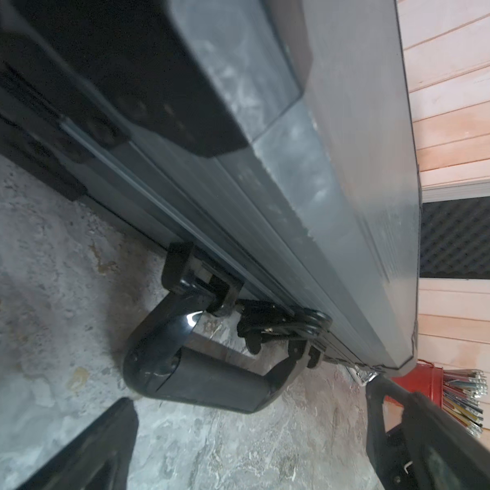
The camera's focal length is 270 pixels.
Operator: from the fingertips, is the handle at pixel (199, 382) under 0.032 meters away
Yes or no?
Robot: No
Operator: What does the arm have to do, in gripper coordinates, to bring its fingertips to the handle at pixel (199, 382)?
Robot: Left by 0.037 meters, down by 0.032 meters and forward by 0.036 meters
